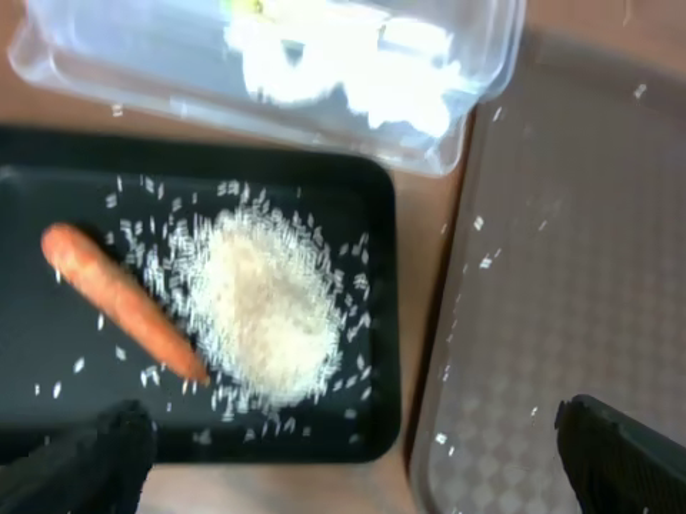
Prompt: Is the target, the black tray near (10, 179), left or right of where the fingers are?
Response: Left.

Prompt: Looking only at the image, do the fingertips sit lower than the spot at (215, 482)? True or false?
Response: False.

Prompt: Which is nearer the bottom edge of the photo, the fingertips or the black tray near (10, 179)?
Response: The fingertips.

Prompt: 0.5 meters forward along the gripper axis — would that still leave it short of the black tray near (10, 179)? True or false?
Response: False.

